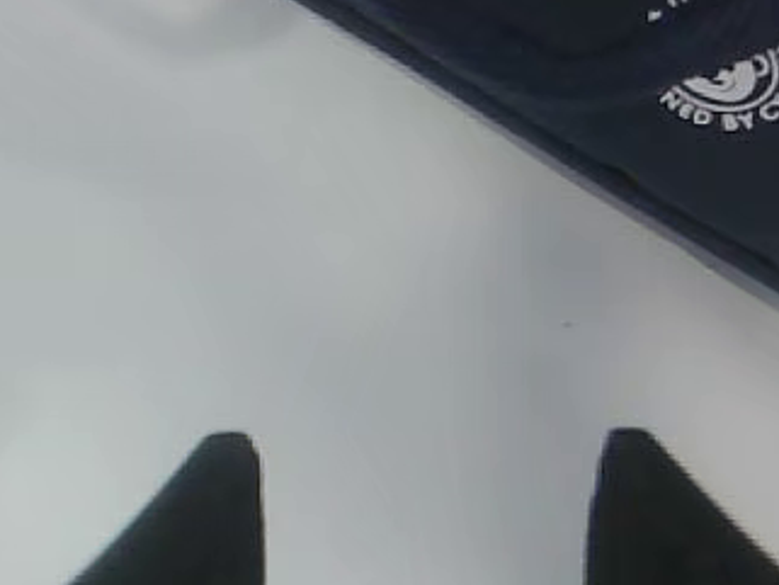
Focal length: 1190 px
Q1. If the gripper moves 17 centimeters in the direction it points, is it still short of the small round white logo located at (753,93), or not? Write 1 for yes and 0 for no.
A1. 0

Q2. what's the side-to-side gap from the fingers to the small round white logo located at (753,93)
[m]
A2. 0.066 meters to the right.

